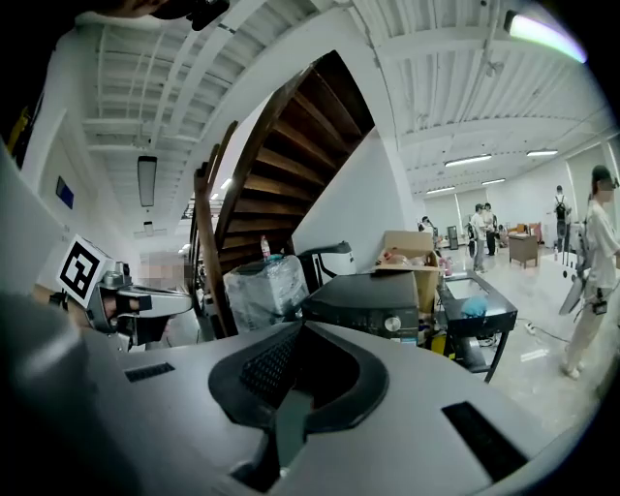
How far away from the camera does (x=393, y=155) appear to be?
1749 mm

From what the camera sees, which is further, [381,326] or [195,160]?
[195,160]

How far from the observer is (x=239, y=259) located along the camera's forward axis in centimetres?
205.8

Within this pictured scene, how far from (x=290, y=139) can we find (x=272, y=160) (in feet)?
0.796

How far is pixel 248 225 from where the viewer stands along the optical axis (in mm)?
1677

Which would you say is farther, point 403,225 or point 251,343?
point 403,225

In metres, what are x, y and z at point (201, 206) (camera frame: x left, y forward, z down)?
(1.240, 1.470, -0.508)

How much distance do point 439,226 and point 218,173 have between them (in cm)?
736.5

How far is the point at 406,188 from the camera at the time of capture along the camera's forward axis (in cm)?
194.5

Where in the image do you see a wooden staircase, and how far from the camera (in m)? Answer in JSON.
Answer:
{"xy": [280, 183], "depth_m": 1.545}

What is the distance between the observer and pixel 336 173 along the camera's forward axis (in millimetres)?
1862

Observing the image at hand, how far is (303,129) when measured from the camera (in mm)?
1158

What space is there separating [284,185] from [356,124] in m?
1.227

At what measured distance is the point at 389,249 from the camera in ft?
5.165

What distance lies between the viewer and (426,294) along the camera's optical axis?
1022mm

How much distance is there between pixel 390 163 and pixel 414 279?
158.8 centimetres

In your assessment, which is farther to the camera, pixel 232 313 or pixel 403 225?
pixel 403 225

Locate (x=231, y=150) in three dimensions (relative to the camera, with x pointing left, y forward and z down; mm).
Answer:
(732, 1151, -951)
